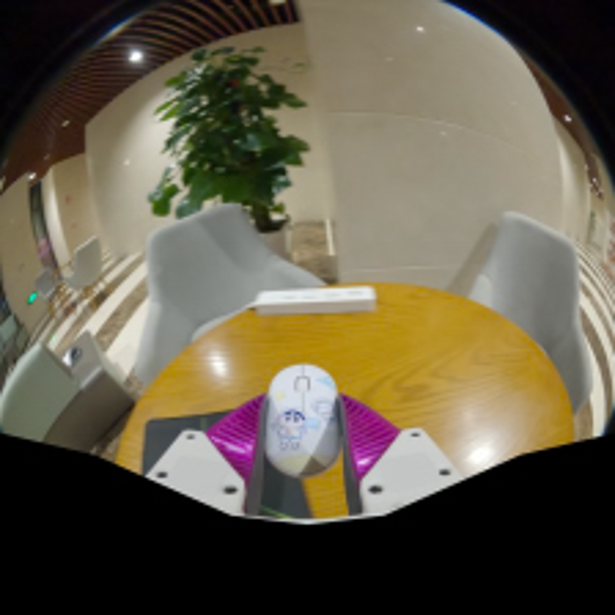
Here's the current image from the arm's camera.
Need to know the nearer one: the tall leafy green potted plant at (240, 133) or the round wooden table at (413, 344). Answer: The round wooden table
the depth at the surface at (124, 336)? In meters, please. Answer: 1.729 meters
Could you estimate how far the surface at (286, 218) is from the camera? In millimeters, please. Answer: 1714 millimeters
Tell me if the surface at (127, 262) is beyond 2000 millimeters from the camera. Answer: Yep
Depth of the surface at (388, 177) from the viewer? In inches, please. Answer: 28.3 inches
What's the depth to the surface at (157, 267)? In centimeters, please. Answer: 85.8 centimeters
